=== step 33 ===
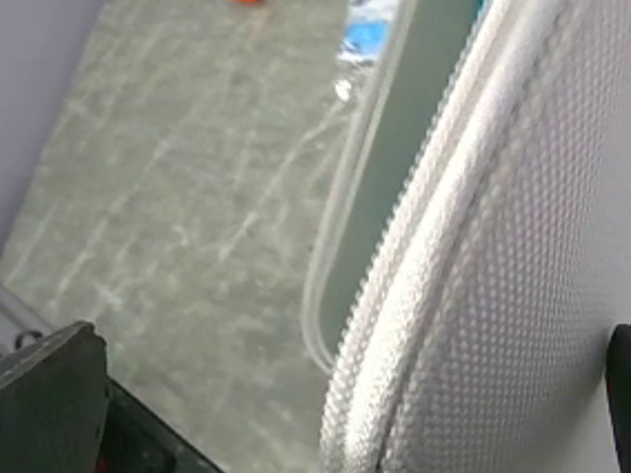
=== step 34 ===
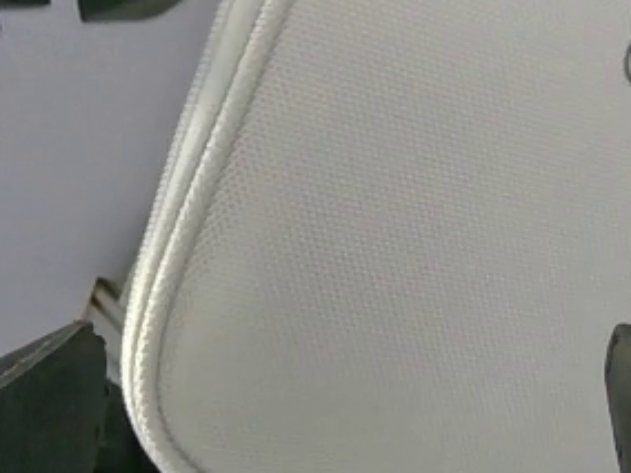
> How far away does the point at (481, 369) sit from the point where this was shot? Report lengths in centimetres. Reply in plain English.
The scene depth at the point at (481, 369) is 18.6 cm.
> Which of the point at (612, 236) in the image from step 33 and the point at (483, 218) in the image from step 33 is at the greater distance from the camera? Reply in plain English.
Of the point at (612, 236) in the image from step 33 and the point at (483, 218) in the image from step 33, the more distant from the viewpoint is the point at (612, 236) in the image from step 33.
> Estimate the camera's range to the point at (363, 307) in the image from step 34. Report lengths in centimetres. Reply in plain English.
The camera is separated from the point at (363, 307) in the image from step 34 by 18.1 cm.
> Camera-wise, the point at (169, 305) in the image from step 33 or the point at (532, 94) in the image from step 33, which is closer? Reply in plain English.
Of the point at (169, 305) in the image from step 33 and the point at (532, 94) in the image from step 33, nearest the camera position is the point at (532, 94) in the image from step 33.
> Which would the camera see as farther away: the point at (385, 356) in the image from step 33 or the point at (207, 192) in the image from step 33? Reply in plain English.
Between the point at (385, 356) in the image from step 33 and the point at (207, 192) in the image from step 33, the greater distance from the camera belongs to the point at (207, 192) in the image from step 33.
